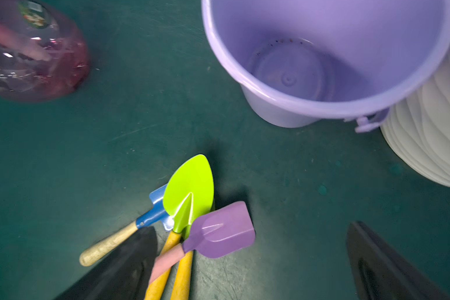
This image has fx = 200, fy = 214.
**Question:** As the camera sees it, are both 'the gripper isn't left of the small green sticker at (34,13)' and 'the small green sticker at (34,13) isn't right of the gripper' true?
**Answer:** yes

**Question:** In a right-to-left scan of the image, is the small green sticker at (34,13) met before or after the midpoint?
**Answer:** after

